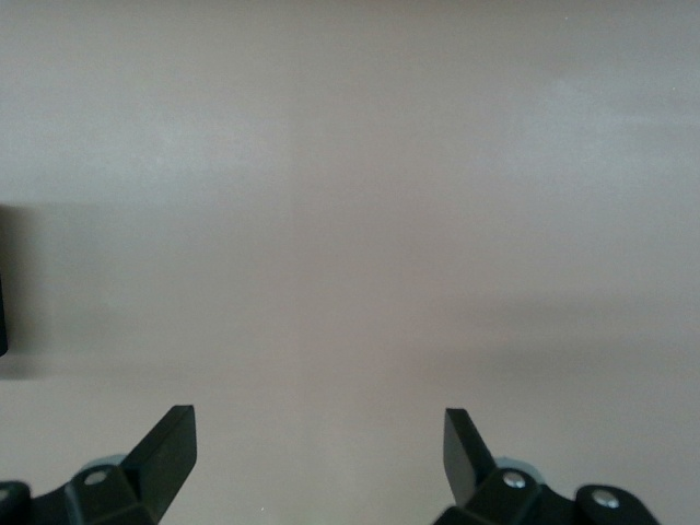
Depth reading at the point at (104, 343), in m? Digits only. 0.612
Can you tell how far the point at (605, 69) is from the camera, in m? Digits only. 0.554
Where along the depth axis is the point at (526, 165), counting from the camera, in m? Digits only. 0.572
